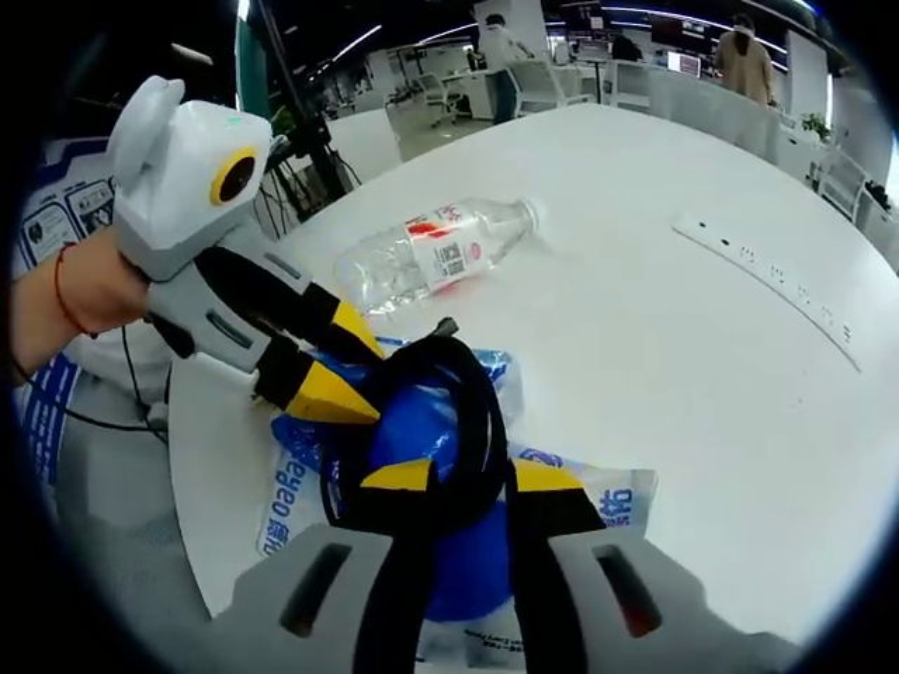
Judging by the image, how wide do you think the bottle near (395, 267) is?
Options: 5.6 cm | 12.0 cm
Answer: 5.6 cm
Give me the range from the camera to the bottle near (395, 267).
Options: 10.7 cm | 20.3 cm
Answer: 20.3 cm
Guess how far the power strip near (704, 232) is from the lens.
Options: 43.3 cm | 22.2 cm | 84.5 cm | 11.4 cm
Answer: 22.2 cm
